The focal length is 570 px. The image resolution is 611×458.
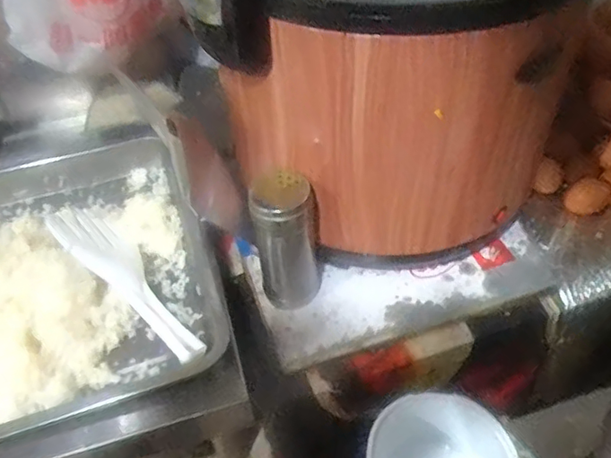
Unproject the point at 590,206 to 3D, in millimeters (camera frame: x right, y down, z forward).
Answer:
(359, -28, 708)

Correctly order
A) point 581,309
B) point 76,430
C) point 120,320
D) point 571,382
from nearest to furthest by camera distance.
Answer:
point 76,430 < point 120,320 < point 581,309 < point 571,382

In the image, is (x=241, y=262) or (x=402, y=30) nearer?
(x=402, y=30)

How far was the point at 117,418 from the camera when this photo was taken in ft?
1.755

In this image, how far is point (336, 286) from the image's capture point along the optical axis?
678mm

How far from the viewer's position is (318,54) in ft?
1.529

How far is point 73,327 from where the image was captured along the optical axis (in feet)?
1.897

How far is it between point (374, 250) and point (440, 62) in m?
0.226

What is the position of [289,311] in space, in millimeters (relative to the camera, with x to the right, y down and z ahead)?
(-18, 94, 645)

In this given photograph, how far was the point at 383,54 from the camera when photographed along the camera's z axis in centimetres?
45.7

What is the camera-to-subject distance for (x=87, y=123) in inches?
35.45

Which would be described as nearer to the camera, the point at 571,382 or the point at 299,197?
the point at 299,197

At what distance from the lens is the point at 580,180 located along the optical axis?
0.714 meters

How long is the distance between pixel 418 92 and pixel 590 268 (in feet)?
1.107

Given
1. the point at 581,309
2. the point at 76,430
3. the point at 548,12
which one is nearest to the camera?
the point at 548,12

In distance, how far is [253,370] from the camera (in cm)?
69.9

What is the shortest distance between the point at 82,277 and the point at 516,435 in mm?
494

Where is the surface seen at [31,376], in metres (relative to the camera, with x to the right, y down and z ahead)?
(-0.266, 0.143, 0.550)

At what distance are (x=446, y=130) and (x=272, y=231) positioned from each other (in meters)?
0.190

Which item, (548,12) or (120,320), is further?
(120,320)

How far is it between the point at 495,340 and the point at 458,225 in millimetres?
150

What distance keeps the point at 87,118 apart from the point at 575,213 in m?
0.725

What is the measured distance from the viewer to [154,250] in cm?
66.7
